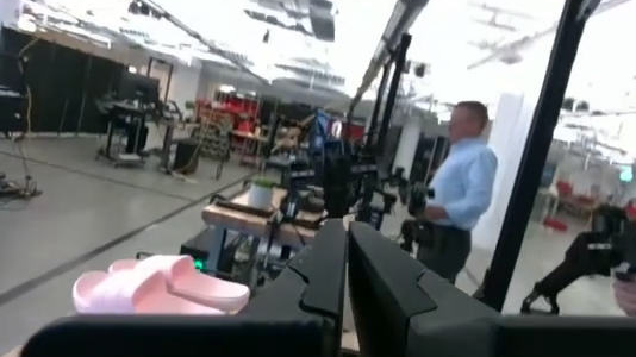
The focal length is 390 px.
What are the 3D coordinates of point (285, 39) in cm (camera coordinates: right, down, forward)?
(-44.0, -186.0, 513.6)

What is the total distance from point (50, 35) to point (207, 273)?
15.590 feet

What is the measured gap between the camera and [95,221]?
3.661 m

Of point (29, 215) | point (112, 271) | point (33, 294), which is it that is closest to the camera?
point (112, 271)

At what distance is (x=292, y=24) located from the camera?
5.021 meters

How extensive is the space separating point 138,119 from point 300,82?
8.007 ft

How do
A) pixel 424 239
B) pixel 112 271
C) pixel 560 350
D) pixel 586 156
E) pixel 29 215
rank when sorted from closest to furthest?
1. pixel 560 350
2. pixel 112 271
3. pixel 424 239
4. pixel 29 215
5. pixel 586 156

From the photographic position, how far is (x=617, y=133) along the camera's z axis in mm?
4167

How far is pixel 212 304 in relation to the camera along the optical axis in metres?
0.664

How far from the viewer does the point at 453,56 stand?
478.7 cm

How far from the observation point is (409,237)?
1.965 meters

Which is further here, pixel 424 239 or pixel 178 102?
pixel 178 102

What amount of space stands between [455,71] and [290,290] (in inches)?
203.87

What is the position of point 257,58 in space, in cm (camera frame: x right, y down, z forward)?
(-82.6, -164.3, 526.3)

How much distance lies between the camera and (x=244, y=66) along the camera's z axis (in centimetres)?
529.8

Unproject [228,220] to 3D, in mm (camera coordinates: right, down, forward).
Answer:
(-458, 215, 1968)

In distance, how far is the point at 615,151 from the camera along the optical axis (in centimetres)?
417.7

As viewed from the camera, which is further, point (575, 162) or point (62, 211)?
point (575, 162)

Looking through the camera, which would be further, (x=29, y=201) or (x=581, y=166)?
(x=581, y=166)

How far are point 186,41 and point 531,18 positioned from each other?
14.151 feet

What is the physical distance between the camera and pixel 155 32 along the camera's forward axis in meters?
5.305

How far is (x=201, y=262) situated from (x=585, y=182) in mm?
4192

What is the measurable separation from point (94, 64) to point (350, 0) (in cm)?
377.3
